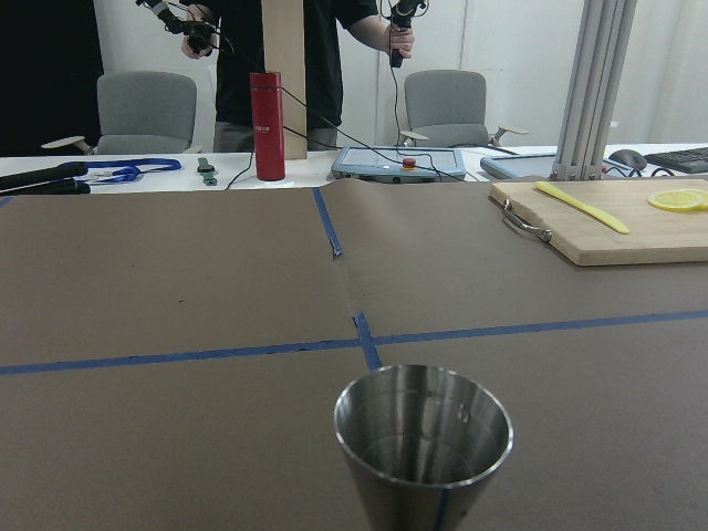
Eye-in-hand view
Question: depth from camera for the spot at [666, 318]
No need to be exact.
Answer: The depth is 0.4 m.

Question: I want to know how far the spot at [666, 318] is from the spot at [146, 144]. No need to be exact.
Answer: About 2.1 m, straight-line.

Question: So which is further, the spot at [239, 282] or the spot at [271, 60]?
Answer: The spot at [271, 60] is deeper.

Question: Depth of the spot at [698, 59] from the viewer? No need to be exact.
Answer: 2.3 m or so.

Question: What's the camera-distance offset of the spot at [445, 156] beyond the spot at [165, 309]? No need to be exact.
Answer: About 0.8 m.

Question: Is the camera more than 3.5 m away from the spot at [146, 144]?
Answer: No.

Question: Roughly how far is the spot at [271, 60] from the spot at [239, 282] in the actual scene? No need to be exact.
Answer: They're about 0.9 m apart.

